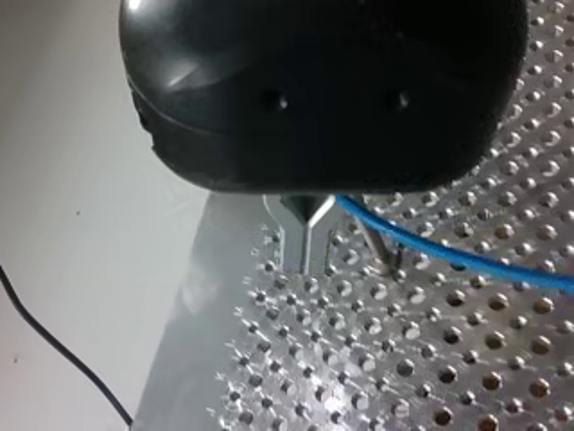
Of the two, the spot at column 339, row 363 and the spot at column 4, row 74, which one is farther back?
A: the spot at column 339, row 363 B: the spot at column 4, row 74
B
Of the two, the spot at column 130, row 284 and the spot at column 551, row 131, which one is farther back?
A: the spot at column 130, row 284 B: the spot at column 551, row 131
A
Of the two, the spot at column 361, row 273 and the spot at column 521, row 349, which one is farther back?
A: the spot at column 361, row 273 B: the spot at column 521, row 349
A
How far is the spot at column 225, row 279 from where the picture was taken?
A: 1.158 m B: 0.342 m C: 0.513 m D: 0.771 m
B
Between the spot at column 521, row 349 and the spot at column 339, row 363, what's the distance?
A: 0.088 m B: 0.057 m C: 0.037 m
A
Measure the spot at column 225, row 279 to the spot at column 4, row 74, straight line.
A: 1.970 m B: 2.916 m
A
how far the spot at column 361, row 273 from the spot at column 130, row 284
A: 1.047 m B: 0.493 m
A
